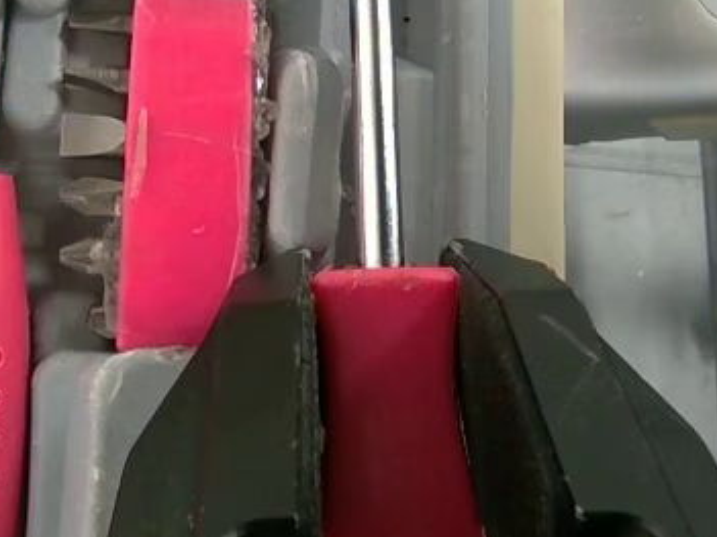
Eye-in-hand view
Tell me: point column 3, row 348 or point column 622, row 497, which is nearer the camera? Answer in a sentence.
That's point column 622, row 497.
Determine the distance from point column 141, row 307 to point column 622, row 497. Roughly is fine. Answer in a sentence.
It's about 6 cm.
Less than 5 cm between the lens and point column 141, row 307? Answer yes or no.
no
